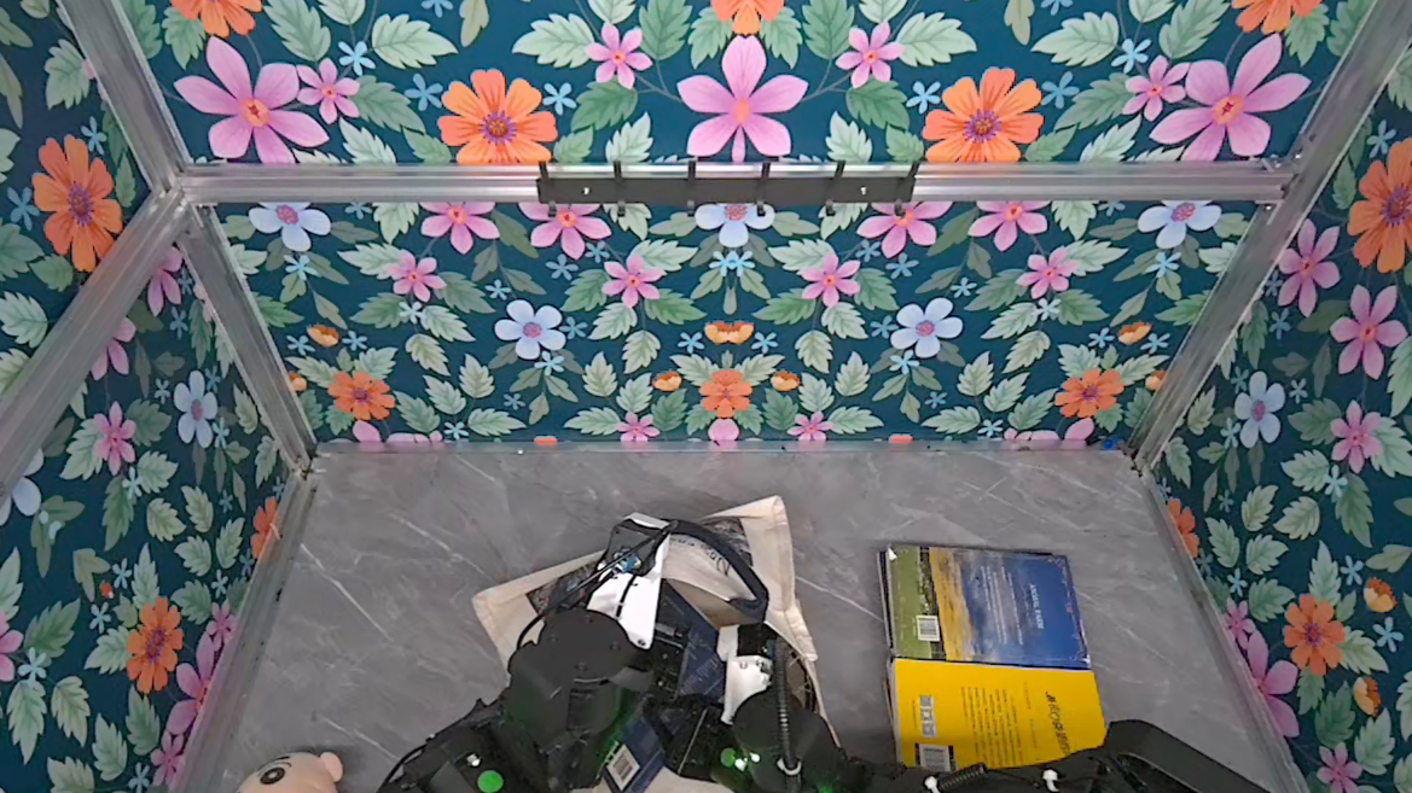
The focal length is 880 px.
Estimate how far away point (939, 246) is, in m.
1.030
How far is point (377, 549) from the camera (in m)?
1.117
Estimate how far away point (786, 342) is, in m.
1.136
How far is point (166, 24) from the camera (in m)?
0.837
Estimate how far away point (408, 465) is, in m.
1.222
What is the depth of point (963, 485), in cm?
119.3
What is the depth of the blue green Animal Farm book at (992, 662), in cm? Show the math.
Opposite edges: (894, 658), (1090, 666)
Actual span ≈ 20.9 cm
Span in pixels = √((1090 - 894)² + (666 - 658)²) = 196 px
Depth = focal length × actual span / span in pixels = 880 × 20.9 / 196 = 93.8 cm
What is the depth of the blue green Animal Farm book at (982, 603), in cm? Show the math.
Opposite edges: (883, 598), (1081, 608)
Actual span ≈ 22.0 cm
Span in pixels = √((1081 - 883)² + (608 - 598)²) = 198 px
Depth = focal length × actual span / span in pixels = 880 × 22.0 / 198 = 97.8 cm
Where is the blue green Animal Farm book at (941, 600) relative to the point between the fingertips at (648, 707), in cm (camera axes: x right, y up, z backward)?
32.5, 9.2, -14.3
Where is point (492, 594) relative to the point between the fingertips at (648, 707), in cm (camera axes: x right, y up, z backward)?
-16.1, 10.5, -5.4
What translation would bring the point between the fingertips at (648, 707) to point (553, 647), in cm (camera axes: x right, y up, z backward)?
-4.6, 10.1, 31.7
